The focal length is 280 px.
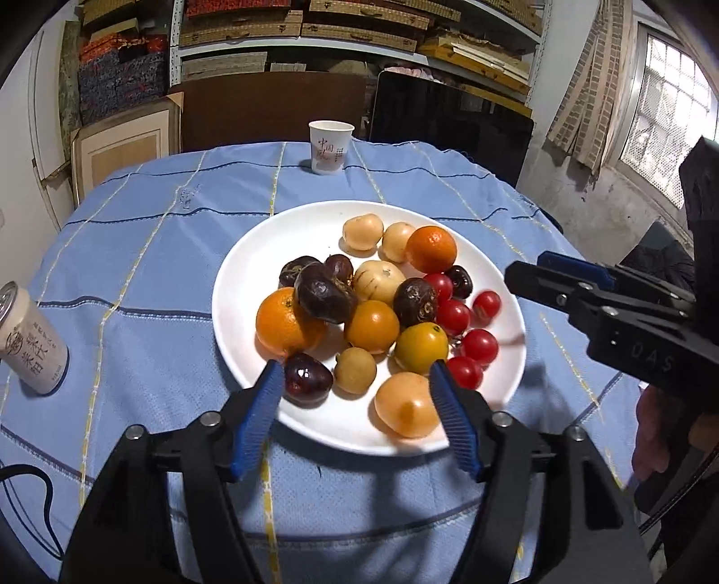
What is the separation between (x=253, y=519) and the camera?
0.115 m

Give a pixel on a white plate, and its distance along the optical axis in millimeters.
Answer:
(252,252), 226 millimeters

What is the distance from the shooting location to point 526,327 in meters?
0.243

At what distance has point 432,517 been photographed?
12.9 centimetres

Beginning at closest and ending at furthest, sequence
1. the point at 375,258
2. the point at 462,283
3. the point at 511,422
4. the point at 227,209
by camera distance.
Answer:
the point at 511,422, the point at 462,283, the point at 375,258, the point at 227,209

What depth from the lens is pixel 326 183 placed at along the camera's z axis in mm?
401

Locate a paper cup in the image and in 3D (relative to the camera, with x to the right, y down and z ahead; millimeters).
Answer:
(330, 147), at (-38, -229, 381)

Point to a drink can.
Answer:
[29,337]

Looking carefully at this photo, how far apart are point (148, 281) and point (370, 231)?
229mm

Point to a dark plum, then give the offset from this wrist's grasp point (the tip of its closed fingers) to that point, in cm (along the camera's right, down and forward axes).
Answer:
(307, 378), offset (-2.7, 1.2, 1.9)

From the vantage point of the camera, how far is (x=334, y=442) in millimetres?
125

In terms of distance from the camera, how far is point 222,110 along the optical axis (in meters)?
0.889

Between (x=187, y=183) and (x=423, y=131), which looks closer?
(x=187, y=183)

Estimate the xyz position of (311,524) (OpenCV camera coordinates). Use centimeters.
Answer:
(-2.6, 13.4, 12.0)

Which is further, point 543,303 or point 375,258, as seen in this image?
point 375,258

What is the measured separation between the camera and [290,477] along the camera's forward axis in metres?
0.139

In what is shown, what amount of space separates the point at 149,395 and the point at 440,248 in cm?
25.5

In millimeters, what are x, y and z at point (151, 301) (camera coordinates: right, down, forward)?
(-188, 5, 205)

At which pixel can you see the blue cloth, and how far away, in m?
[135, 252], 0.242 m

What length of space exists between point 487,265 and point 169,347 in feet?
0.986

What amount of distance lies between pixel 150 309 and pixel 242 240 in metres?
0.108

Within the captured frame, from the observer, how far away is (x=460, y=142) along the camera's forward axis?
1.180 metres
